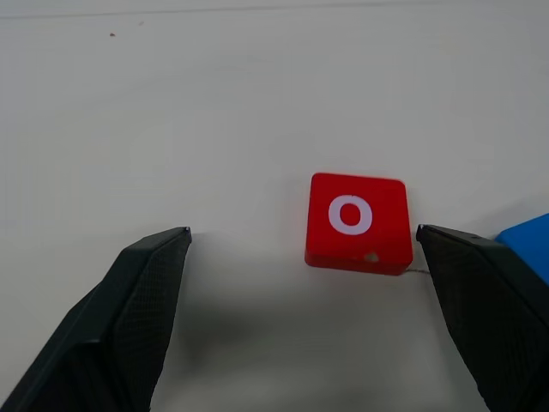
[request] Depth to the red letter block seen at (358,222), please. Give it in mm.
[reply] It's roughly 104 mm from the lens.
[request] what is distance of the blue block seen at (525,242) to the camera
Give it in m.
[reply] Looks like 0.099 m.
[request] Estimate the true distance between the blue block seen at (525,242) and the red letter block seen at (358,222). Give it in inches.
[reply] Approximately 1.9 in.
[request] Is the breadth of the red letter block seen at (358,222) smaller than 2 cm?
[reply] no
